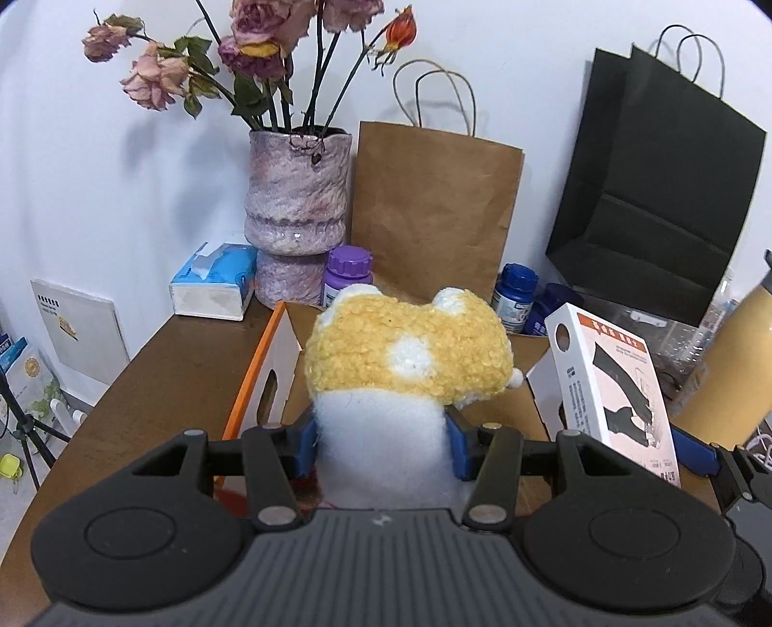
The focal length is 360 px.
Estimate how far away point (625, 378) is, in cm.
16.7
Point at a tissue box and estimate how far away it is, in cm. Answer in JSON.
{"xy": [215, 284], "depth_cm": 41.4}
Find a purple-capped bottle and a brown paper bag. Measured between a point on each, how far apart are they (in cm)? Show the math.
Purple-capped bottle: at (350, 264), depth ~ 41.3 cm
Brown paper bag: at (433, 194), depth ~ 40.9 cm
Offset across the image ~ 13.0 cm
Depth offset = 41.3 - 40.9 = 0.4 cm
Total distance = sqrt(offset across the image**2 + depth offset**2) = sqrt(13.0**2 + 0.4**2) = 13.0 cm
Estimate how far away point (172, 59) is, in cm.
23.1
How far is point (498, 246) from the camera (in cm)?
43.7
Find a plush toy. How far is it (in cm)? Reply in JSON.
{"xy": [387, 364], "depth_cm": 12.5}
